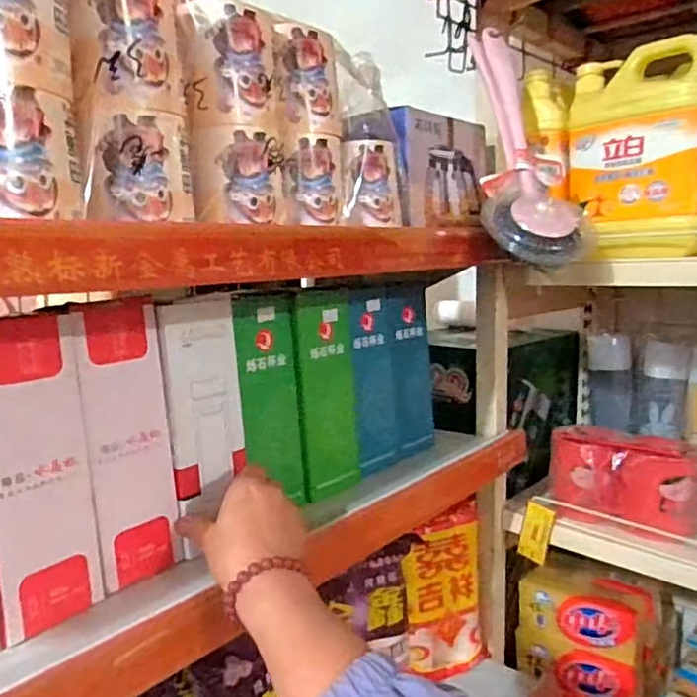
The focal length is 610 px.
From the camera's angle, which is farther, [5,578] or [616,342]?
[616,342]

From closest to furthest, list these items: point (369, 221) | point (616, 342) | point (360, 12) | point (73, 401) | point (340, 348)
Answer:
point (73, 401), point (369, 221), point (340, 348), point (616, 342), point (360, 12)

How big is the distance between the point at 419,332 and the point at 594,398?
0.447m

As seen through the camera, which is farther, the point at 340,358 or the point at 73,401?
the point at 340,358

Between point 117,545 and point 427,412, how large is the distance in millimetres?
415

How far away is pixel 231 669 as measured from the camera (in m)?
0.514

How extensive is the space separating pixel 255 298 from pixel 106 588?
266 millimetres

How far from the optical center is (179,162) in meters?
0.407

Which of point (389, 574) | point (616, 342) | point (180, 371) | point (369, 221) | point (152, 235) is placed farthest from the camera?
point (616, 342)

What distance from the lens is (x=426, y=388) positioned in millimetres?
763

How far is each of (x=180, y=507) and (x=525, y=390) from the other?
61.6 centimetres

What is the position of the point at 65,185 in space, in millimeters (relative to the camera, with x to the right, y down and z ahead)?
(-158, -91, 341)

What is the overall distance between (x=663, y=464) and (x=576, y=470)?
0.108m

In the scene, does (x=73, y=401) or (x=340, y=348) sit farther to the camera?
(x=340, y=348)

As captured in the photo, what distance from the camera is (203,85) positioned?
42.8 cm

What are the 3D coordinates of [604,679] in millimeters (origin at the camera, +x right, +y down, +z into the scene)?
(353, 456, 840)

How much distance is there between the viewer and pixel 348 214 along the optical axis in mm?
522

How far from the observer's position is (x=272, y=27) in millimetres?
470

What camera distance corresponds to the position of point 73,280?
330 millimetres

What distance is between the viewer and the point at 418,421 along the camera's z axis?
75.3 cm

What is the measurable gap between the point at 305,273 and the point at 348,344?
19.9 cm

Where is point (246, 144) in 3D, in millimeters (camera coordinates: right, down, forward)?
(-74, -148, 444)

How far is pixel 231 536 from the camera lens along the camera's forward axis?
1.380ft
